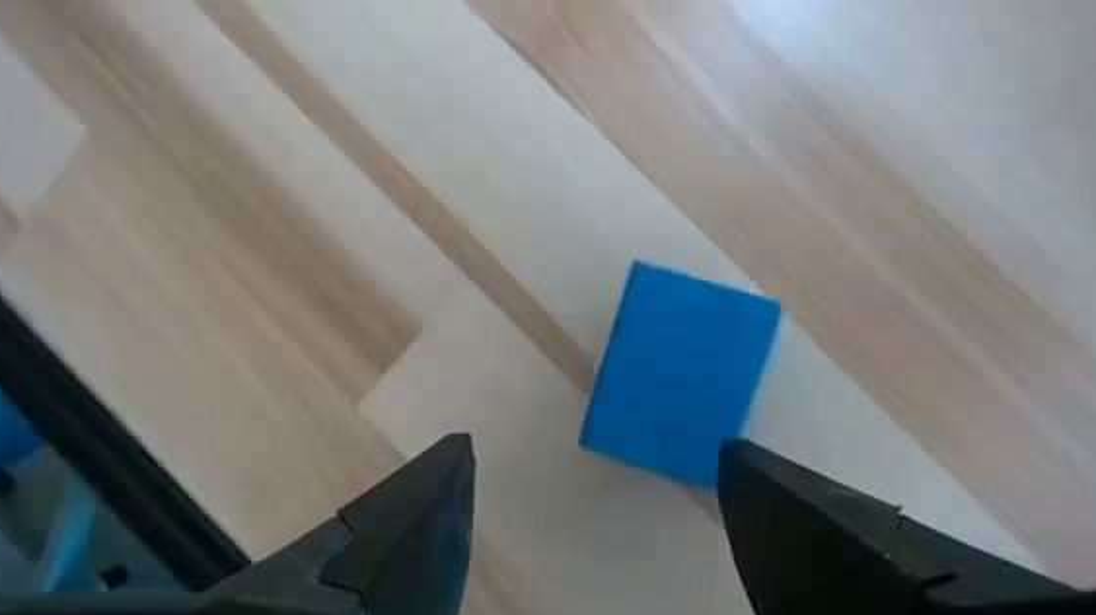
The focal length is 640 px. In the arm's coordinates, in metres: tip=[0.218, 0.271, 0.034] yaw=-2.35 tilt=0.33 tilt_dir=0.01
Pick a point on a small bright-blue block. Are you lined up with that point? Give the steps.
Small bright-blue block: at (694, 327)
Going straight down, the gripper lands at: (613, 436)
Gap right in the picture ≈ 0.015 m
Gap up in the picture ≈ 0.020 m
Picture right, in the arm's axes = (cos(yaw), sin(yaw)) = (cos(-2.35), sin(-2.35)) = (-0.703, -0.711)
Picture up, in the arm's axes = (-sin(yaw), cos(yaw)) = (0.711, -0.703)
Move = gap right · picture right + gap up · picture up = 0.015 · (-0.703, -0.711) + 0.020 · (0.711, -0.703) = (0.004, -0.025) m
Target = tip + move = (0.218, 0.271) + (0.004, -0.025) = (0.222, 0.246) m
Distance to move = √(0.004² + (-0.025)²) = 0.025 m
Lined up (within 0.02 m)? 0.025 ≥ 0.02, so no
